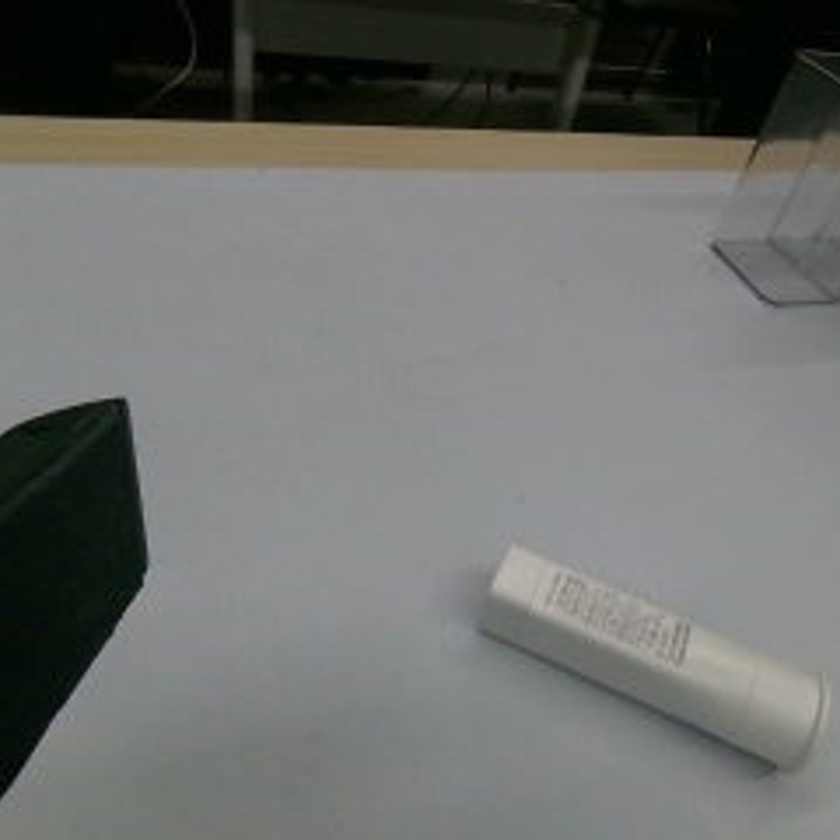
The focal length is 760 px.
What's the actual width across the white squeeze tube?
2.3 centimetres wide.
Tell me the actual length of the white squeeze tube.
Estimated 9.0 centimetres.
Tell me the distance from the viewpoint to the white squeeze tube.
Somewhere near 20.2 centimetres.
